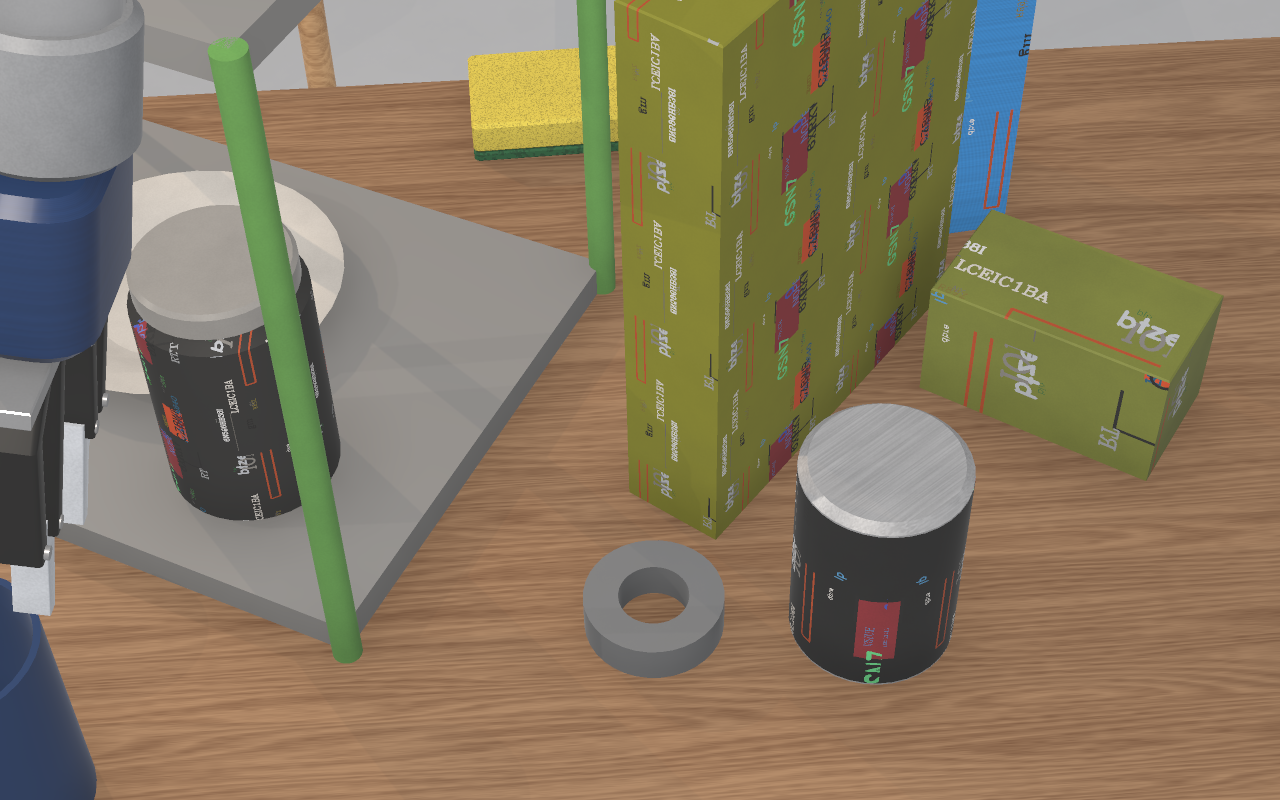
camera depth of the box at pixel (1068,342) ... 96.6 centimetres.
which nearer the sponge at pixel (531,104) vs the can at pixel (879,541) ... The can.
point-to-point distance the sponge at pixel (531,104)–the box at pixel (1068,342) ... 35.4 centimetres.
